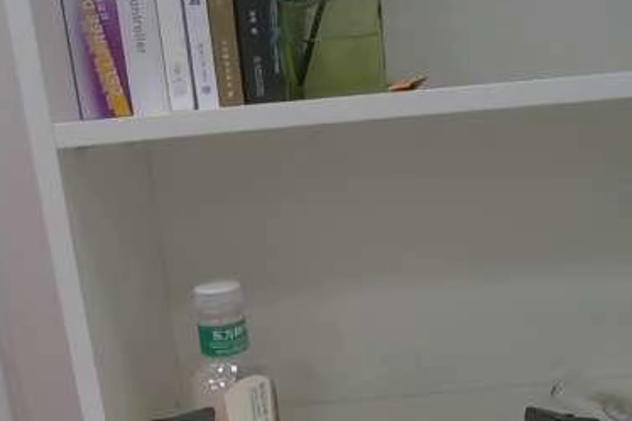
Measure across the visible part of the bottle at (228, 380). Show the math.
Physical size ≈ 6.2 cm
Endpoints: (193, 386), (266, 374)
Apparent size = √((266 - 193)² + (386 - 374)²) = 74 px
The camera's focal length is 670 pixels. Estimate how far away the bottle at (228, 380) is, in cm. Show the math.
Distance from the camera = focal length × physical size / apparent size = 670 × 6.2 / 74 = 56.1 cm
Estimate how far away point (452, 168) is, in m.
0.729
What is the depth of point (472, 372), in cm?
78.6
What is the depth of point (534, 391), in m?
0.767
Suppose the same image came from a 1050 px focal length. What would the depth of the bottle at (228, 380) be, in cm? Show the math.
Distance from the camera = focal length × physical size / apparent size = 1050 × 6.2 / 74 = 88.0 cm
